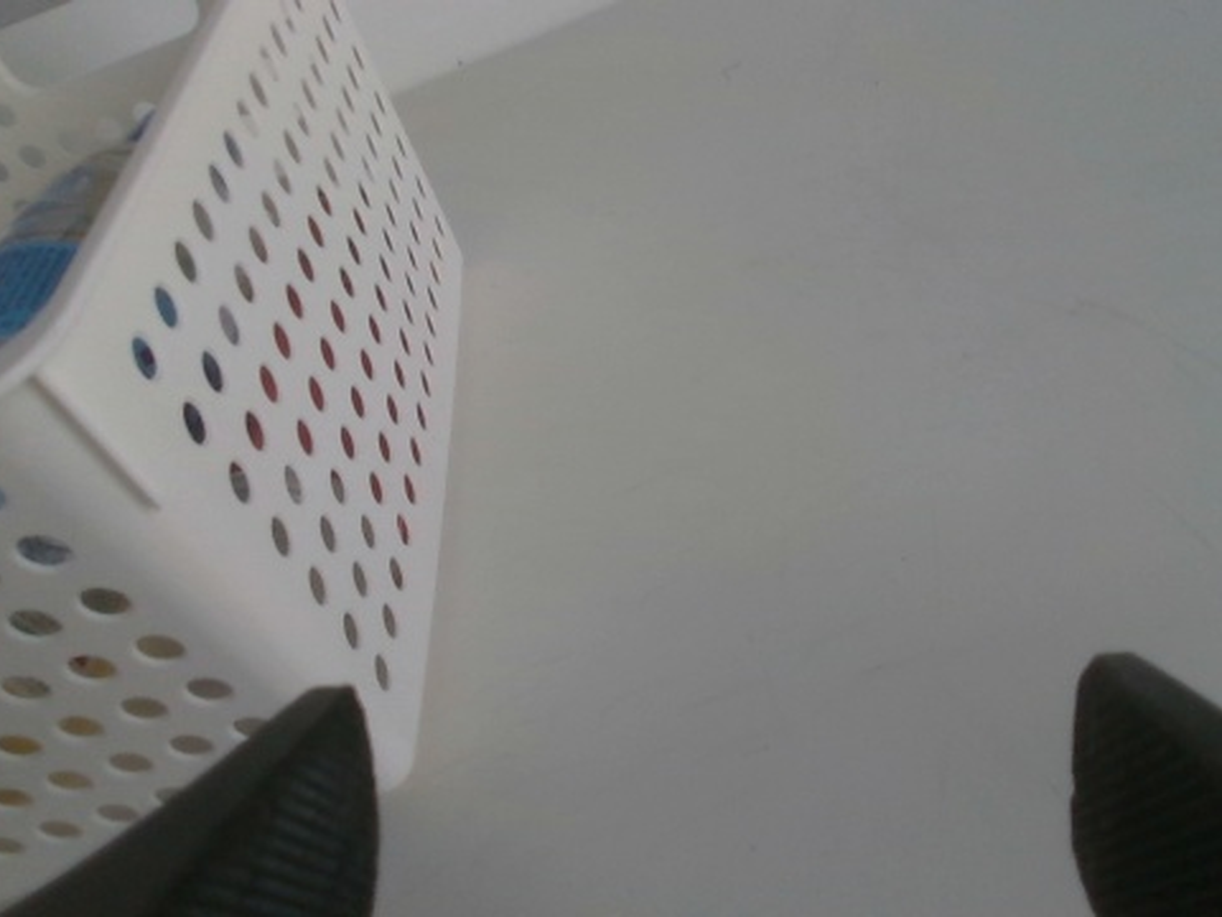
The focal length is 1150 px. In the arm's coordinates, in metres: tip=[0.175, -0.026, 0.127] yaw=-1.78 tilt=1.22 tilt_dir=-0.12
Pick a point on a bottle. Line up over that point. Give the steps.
Bottle: pixel (3, 294)
Going straight down, the gripper lands: below the picture
Gap right in the picture ≈ -0.176 m
Gap up in the picture ≈ 0.168 m
Picture right, in the arm's axes = (cos(yaw), sin(yaw)) = (cos(-1.78), sin(-1.78)) = (-0.208, -0.978)
Picture up, in the arm's axes = (-sin(yaw), cos(yaw)) = (0.978, -0.208)
Move = gap right * picture right + gap up * picture up = -0.176 * (-0.208, -0.978) + 0.168 * (0.978, -0.208) = (0.201, 0.137) m
Target = tip + move = (0.175, -0.026) + (0.201, 0.137) = (0.376, 0.111) m
Distance to move = sqrt(0.201^2 + 0.137^2) = 0.243 m
Lined up before moving (within 0.02 m)? 0.243 >= 0.02, so no
